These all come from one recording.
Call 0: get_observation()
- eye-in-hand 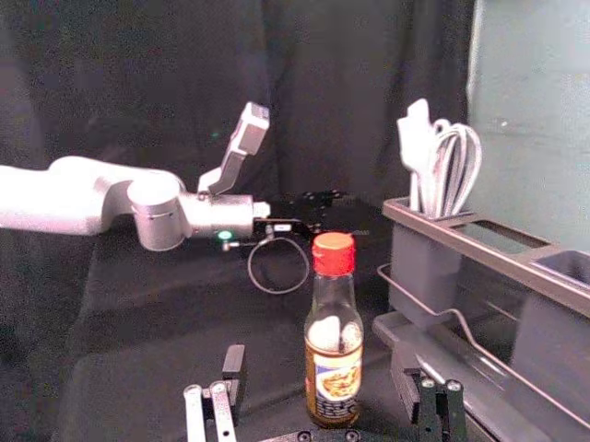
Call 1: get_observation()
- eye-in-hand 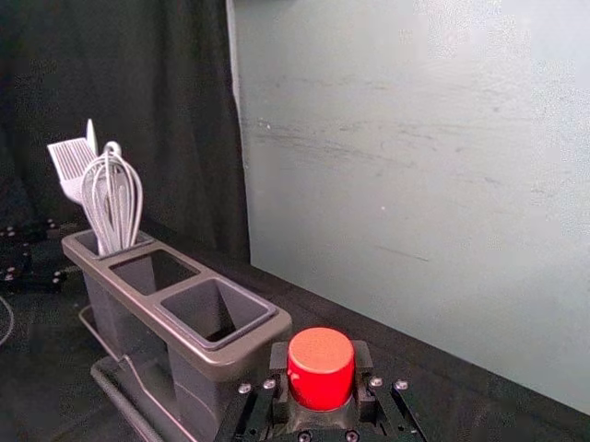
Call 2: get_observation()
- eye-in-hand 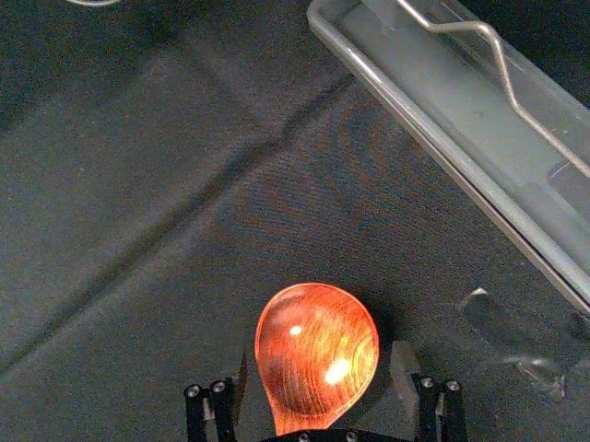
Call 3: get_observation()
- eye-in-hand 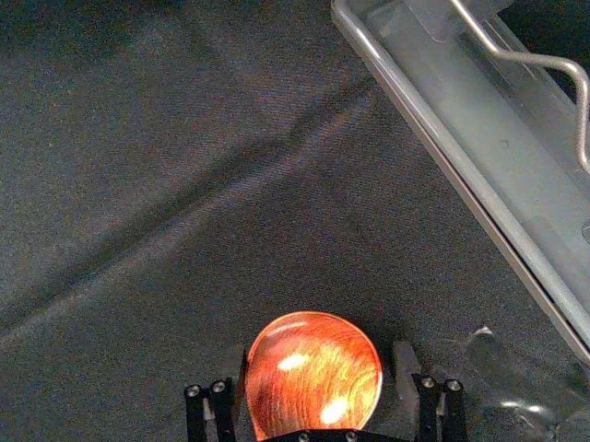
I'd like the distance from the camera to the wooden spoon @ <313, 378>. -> 16.2cm
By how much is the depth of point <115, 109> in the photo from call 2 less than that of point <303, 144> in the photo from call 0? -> 66.3cm
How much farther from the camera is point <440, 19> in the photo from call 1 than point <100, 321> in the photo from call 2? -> 36.2cm
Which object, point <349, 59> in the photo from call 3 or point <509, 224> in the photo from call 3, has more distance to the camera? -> point <349, 59> in the photo from call 3
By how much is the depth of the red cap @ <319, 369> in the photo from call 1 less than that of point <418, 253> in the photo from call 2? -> 6.6cm
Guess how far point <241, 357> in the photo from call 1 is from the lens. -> 19.0cm
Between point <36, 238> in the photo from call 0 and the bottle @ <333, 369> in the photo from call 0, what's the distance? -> 79.2cm
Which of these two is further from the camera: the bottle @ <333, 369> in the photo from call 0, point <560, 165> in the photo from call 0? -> point <560, 165> in the photo from call 0
